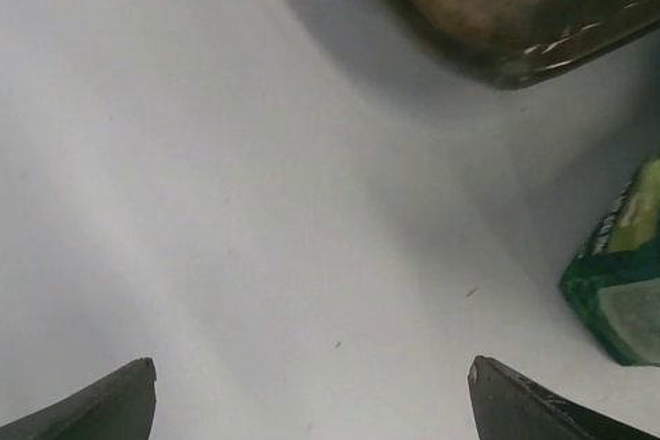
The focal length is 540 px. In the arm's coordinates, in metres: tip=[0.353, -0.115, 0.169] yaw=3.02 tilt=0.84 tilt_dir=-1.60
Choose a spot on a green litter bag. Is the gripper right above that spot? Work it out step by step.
Green litter bag: pixel (657, 283)
Spot straight below the gripper: (339, 318)
Gap right in the image ≈ 0.136 m
Gap up in the image ≈ 0.021 m
Image right, in the arm's axes = (cos(yaw), sin(yaw)) = (cos(3.02), sin(3.02)) = (-0.993, 0.121)
Image up, in the arm's axes = (-sin(yaw), cos(yaw)) = (-0.121, -0.993)
Move = gap right · image right + gap up · image up = 0.136 · (-0.993, 0.121) + 0.021 · (-0.121, -0.993) = (-0.138, -0.004) m
Goal = tip + move = (0.353, -0.115) + (-0.138, -0.004) = (0.215, -0.119) m
Distance to move = √((-0.138)² + (-0.004)²) = 0.138 m
Lined up (within 0.02 m)? 0.138 ≥ 0.02, so no
